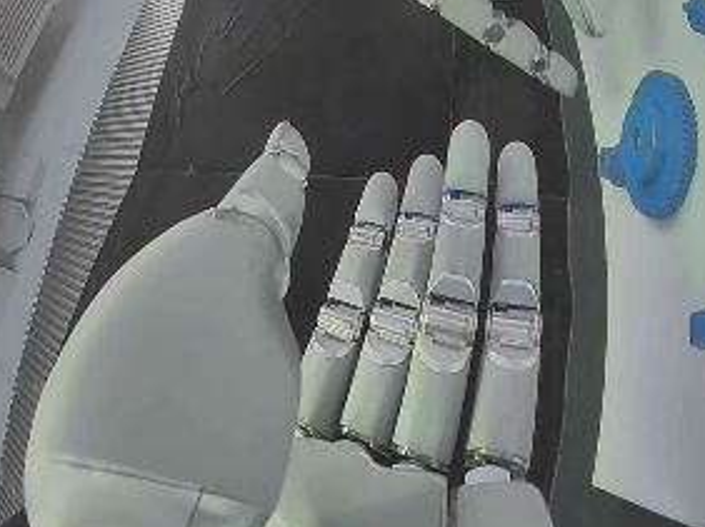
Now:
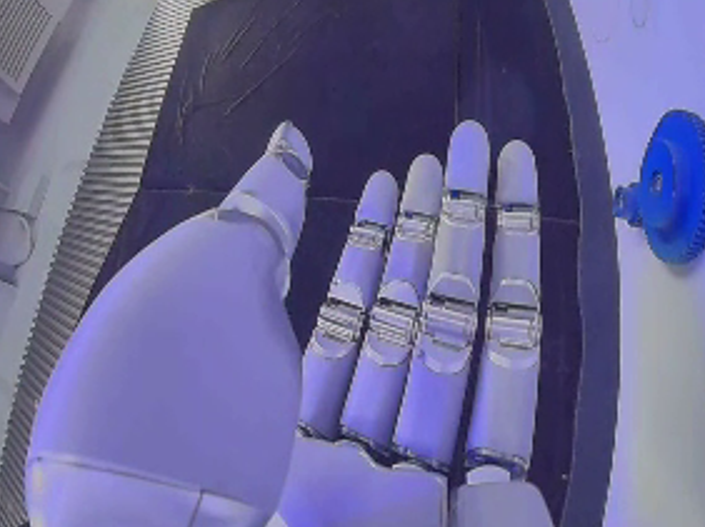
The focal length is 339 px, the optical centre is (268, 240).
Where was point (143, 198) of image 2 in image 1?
[141, 179]
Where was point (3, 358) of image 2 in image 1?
[4, 343]
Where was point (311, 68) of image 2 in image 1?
[308, 49]
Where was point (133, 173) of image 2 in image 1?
[131, 155]
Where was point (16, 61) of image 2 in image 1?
[11, 47]
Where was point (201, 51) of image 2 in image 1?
[197, 32]
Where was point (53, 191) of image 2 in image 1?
[51, 175]
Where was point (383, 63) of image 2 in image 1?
[380, 43]
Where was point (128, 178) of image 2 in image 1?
[126, 161]
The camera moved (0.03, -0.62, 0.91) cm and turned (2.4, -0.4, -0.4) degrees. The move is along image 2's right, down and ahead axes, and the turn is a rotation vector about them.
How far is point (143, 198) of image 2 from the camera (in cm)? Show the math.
Match in image 1: (141, 179)
Lens distortion: too large to triangulate
Depth by eye ≈ 118.6 cm
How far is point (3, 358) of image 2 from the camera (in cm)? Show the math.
Match in image 1: (4, 343)
Lens distortion: too large to triangulate
Depth by eye ≈ 141.0 cm
